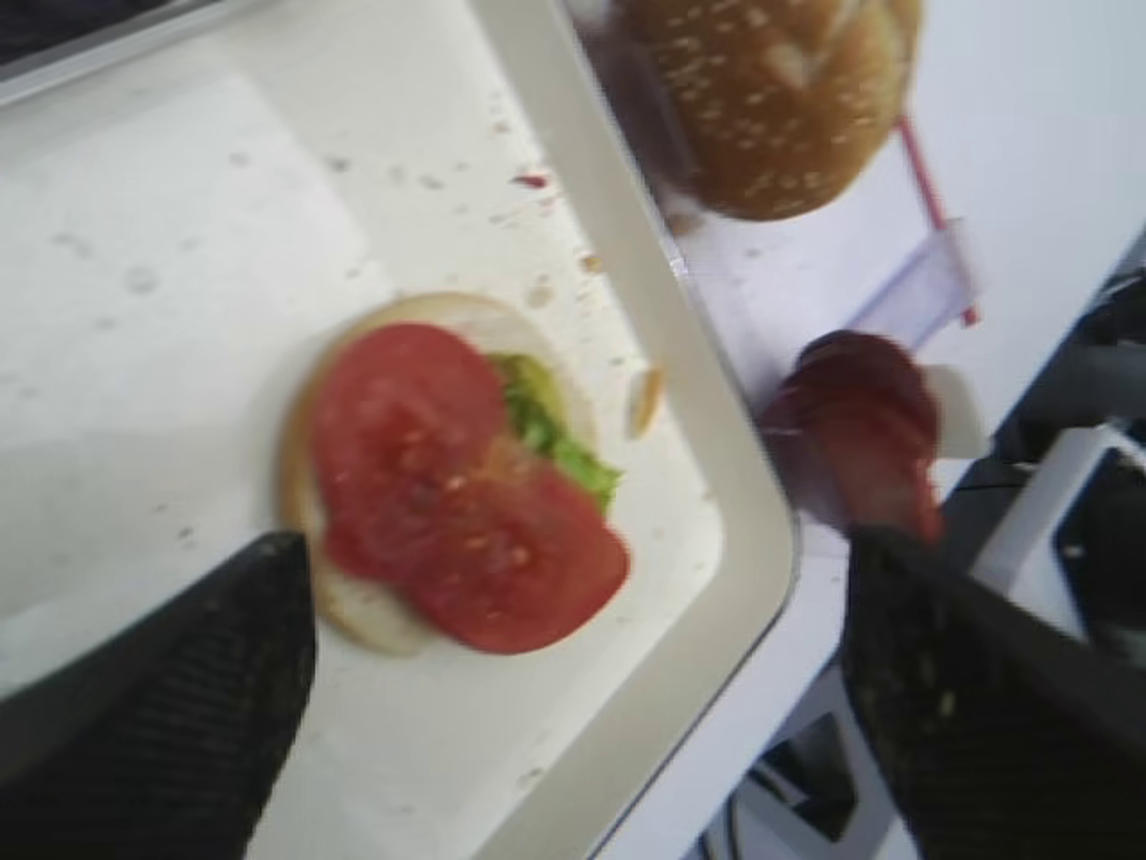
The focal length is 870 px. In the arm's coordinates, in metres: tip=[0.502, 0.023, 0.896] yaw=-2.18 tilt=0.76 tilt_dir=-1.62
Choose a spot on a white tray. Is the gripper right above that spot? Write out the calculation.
White tray: pixel (224, 196)
Where the gripper would land: (312, 517)
Offset right in the picture ≈ -0.012 m
Offset up in the picture ≈ 0.072 m
Picture right, in the arm's axes = (cos(yaw), sin(yaw)) = (cos(-2.18), sin(-2.18)) = (-0.572, -0.820)
Picture up, in the arm's axes = (-sin(yaw), cos(yaw)) = (0.820, -0.572)
Move = offset right × picture right + offset up × picture up = -0.012 × (-0.572, -0.820) + 0.072 × (0.820, -0.572) = (0.066, -0.031) m
Target = tip + move = (0.502, 0.023) + (0.066, -0.031) = (0.568, -0.008) m
Length of the move = √(0.066² + (-0.031)²) = 0.073 m
Lined up (within 0.02 m)? 0.073 ≥ 0.02, so no
